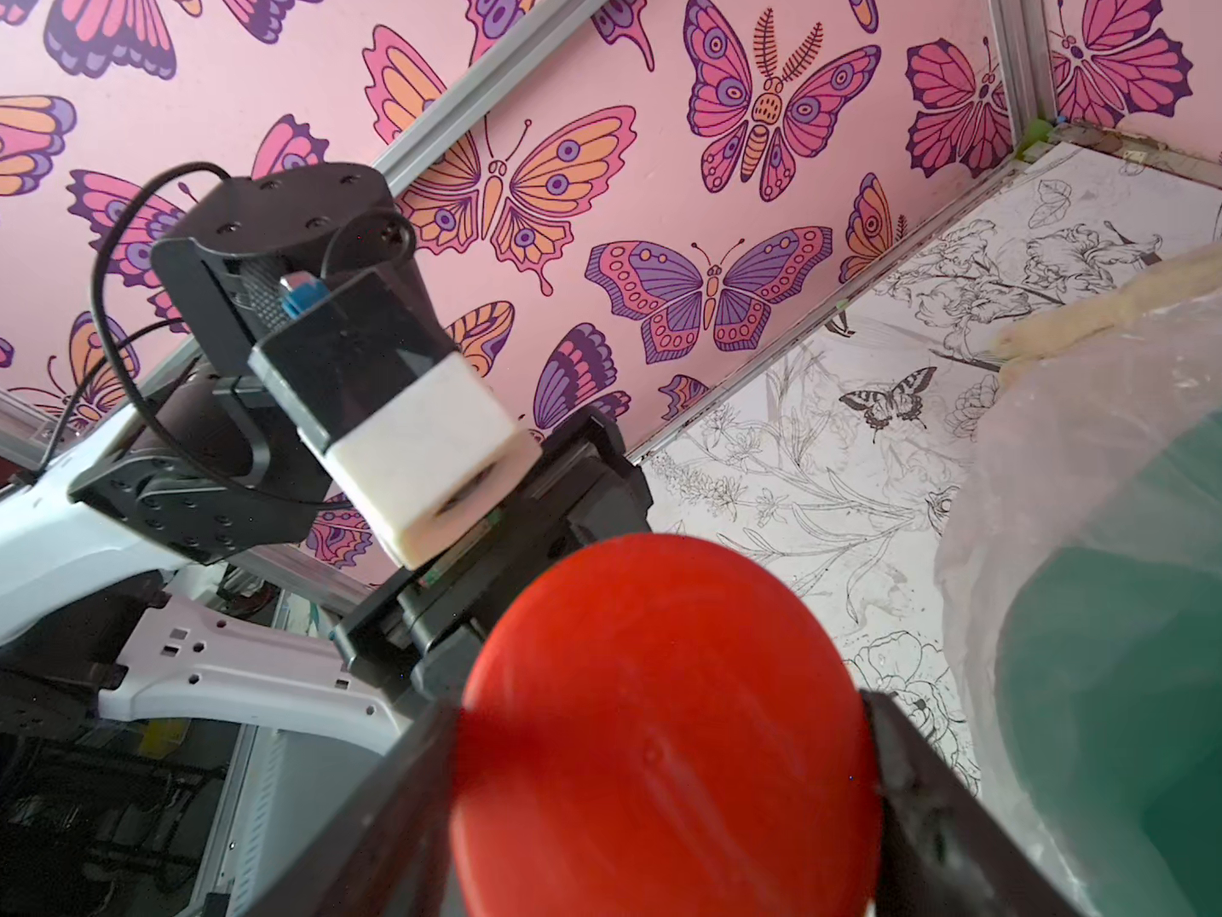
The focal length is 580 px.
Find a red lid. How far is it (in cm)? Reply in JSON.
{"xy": [667, 752], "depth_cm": 7.9}
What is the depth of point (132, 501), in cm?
21.8
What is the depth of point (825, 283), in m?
0.727
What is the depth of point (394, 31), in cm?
48.2
